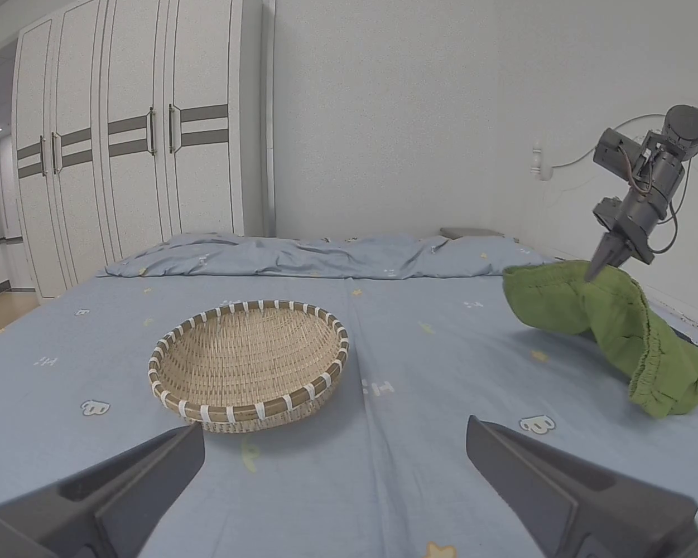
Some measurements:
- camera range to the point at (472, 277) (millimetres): 928
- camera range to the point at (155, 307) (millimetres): 630
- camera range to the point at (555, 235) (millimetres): 1263
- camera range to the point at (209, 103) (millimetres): 1147
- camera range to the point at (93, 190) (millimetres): 1179
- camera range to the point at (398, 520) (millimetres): 216
